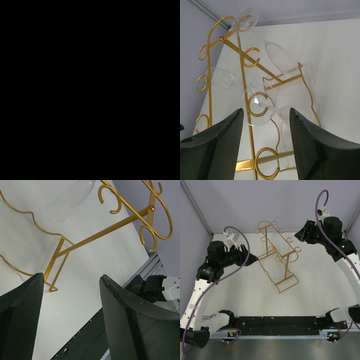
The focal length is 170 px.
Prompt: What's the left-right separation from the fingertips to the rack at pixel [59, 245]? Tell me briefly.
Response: Something like 3.4 centimetres to the left.

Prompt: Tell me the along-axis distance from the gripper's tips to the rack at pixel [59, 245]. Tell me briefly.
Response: 25.3 centimetres ahead.

